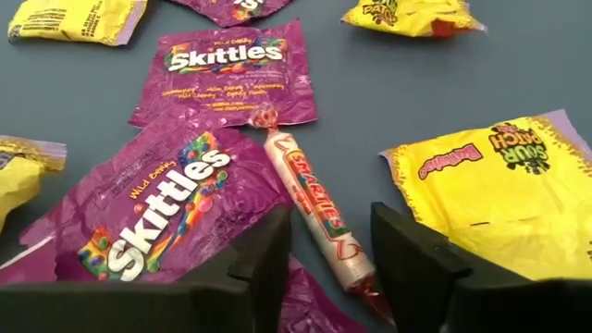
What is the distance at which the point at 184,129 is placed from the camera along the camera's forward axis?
0.424 ft

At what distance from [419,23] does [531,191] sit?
9.8cm

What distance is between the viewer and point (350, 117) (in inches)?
5.35

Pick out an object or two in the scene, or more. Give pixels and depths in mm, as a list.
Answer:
- pale stick (314,208): 103 mm

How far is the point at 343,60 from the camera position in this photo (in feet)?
0.515

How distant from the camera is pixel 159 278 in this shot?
9.7 cm

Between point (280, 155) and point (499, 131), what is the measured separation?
85 mm

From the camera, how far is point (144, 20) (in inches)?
7.06

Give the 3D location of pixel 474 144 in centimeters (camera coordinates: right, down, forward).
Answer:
(6.7, -0.9, 11.4)

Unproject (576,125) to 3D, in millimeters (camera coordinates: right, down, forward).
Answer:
(124, -20, 132)

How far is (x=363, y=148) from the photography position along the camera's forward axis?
0.415 ft

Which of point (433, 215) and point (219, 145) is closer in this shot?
point (433, 215)

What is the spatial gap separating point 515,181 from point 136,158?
144 millimetres

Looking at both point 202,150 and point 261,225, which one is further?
point 202,150

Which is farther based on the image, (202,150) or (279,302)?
(202,150)

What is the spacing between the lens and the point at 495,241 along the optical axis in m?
0.097

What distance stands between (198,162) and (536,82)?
166mm

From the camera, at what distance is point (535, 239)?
0.317 feet
